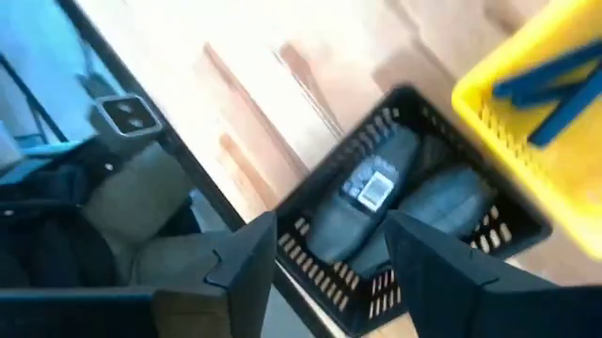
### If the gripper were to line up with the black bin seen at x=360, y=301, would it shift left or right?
right

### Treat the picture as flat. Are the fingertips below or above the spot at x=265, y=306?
above

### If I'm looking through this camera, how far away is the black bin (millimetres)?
239 millimetres

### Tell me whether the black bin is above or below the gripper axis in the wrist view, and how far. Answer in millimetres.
127 millimetres down

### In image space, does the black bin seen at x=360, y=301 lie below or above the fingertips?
below

